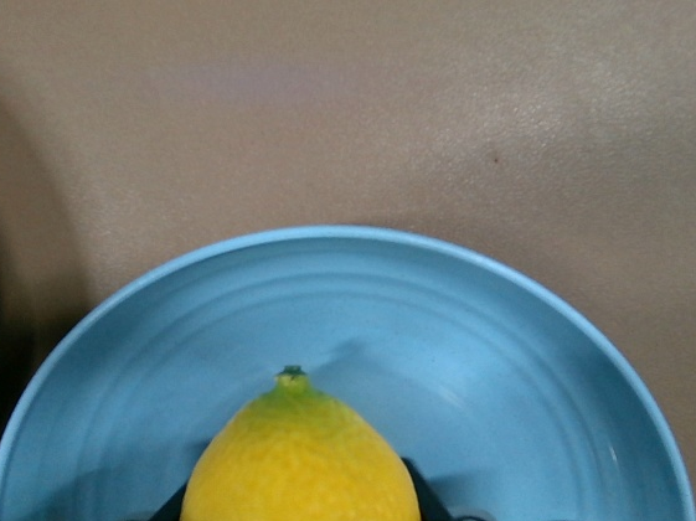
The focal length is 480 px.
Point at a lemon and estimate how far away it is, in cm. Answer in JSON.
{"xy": [302, 505], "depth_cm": 9.5}
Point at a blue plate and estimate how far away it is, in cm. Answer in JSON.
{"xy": [491, 385], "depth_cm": 13.9}
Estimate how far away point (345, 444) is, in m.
0.107
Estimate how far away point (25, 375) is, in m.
0.153
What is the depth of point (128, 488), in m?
0.148
